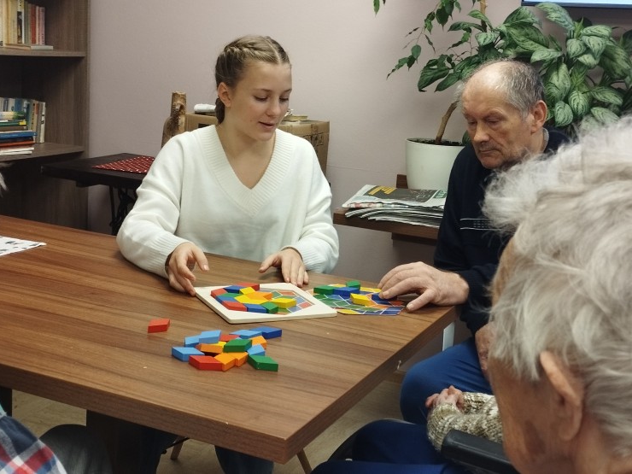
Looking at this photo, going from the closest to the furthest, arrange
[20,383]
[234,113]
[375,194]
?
[20,383], [234,113], [375,194]

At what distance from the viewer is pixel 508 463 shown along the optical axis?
1.22 metres

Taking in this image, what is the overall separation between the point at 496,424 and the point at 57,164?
2601mm

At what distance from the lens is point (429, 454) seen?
156 centimetres

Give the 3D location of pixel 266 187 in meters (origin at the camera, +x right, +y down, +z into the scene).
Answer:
(-0.14, -0.14, 2.30)

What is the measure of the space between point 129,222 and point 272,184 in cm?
43

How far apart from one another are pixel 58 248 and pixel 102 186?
2256mm

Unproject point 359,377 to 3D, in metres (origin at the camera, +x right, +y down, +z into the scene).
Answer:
(0.07, 0.23, 1.37)

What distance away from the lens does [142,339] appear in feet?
4.87

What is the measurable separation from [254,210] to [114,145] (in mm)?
2084

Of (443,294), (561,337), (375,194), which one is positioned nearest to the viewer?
(561,337)

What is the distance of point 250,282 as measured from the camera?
1.90m

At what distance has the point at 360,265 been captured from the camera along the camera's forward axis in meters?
3.70

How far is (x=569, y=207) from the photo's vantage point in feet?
2.42

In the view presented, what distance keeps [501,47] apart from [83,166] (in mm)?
1768

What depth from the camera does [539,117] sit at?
8.04 feet

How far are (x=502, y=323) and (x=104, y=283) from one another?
4.01 ft

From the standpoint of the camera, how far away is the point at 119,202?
421 centimetres

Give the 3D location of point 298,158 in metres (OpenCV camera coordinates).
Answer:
(-0.05, -0.22, 2.37)

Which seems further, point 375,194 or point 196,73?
point 196,73

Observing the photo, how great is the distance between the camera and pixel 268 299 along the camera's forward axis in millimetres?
1741

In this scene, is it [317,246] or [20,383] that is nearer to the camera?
[20,383]

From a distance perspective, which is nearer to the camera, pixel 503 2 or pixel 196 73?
pixel 503 2
